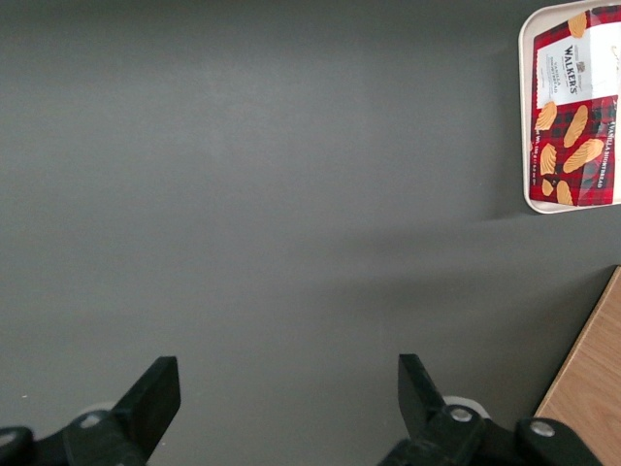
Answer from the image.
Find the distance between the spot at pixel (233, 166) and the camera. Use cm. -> 53.2
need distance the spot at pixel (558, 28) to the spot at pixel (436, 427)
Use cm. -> 52.0
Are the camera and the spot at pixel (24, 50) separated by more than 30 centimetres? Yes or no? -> yes
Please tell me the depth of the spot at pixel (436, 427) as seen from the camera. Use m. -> 0.099
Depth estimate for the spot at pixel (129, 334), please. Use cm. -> 59.4
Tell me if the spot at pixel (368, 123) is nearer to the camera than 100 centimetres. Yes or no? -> yes
